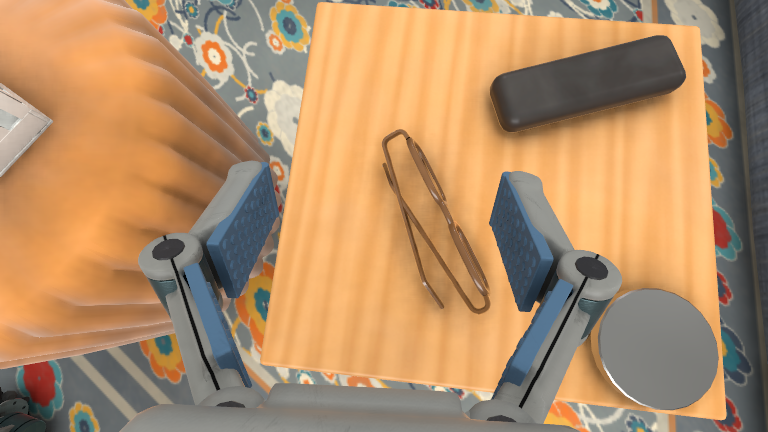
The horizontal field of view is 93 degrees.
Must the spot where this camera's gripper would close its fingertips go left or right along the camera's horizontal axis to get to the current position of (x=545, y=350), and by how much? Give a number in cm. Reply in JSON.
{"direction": "right", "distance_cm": 3.4}

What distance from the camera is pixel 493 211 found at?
0.140 meters

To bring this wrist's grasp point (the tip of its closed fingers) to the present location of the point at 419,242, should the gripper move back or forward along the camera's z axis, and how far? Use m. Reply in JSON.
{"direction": "forward", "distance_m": 0.134}

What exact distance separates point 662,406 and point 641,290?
0.235 feet

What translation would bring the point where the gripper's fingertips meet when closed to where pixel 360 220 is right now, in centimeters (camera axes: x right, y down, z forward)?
(-1.8, 0.9, 13.9)

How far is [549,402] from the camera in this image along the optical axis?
0.248ft

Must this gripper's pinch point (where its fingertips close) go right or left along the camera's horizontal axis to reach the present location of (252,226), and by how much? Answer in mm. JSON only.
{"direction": "left", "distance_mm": 43}

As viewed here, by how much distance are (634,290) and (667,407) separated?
0.073 m

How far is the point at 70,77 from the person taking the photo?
308 mm

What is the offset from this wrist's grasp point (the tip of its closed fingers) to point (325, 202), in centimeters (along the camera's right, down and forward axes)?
(-4.5, -0.5, 14.3)

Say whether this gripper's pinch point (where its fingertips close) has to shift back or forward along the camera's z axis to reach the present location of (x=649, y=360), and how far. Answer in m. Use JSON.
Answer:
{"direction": "forward", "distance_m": 0.098}

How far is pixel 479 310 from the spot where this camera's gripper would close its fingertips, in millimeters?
128

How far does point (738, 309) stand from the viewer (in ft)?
2.234

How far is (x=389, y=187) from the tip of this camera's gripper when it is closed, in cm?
14.4

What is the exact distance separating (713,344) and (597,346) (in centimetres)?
7.3

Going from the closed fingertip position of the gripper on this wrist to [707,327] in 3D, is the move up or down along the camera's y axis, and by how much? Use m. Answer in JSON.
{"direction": "down", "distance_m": 0.078}

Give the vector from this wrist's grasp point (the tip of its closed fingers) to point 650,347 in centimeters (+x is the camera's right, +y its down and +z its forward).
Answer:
(17.3, 9.1, 10.0)

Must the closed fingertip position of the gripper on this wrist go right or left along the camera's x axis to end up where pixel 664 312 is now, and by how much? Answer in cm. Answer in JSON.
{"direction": "right", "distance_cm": 18.5}

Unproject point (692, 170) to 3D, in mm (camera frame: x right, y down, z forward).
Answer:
(232, -34, 274)

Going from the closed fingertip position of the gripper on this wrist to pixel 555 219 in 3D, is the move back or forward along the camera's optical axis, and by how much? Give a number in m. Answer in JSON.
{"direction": "back", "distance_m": 0.025}
